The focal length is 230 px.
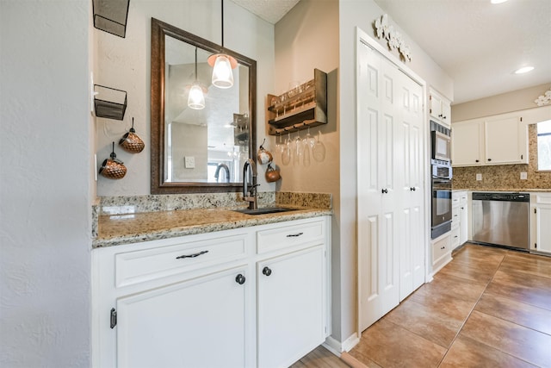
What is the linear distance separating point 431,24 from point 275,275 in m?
2.53

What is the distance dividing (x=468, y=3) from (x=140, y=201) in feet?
9.37

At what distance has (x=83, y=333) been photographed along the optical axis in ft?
2.35

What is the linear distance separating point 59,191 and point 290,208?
1314 mm

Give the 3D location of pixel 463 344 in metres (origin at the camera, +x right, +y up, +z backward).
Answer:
(1.26, -1.07, -1.54)

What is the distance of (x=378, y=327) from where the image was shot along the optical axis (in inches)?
68.6

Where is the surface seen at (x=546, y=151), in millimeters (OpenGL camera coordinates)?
(4204, 508, -3580)

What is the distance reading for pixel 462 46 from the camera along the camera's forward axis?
244cm

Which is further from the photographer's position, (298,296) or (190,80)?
(190,80)

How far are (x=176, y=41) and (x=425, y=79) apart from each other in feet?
8.21

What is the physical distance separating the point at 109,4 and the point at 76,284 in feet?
3.51

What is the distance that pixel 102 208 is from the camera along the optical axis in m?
1.27

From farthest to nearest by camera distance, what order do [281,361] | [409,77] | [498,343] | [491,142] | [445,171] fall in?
[491,142] → [445,171] → [409,77] → [498,343] → [281,361]

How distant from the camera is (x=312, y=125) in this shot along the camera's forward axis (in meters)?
1.62

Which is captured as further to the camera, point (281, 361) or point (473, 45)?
point (473, 45)

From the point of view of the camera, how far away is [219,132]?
172cm

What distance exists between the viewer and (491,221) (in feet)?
12.2

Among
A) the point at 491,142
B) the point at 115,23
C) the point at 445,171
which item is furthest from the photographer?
the point at 491,142

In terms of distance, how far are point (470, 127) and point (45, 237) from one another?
5561 millimetres

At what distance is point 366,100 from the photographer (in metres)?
1.67

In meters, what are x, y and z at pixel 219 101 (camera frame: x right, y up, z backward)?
(-0.42, 0.62, -1.73)

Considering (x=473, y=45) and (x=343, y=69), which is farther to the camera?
(x=473, y=45)

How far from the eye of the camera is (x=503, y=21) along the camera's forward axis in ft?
6.75
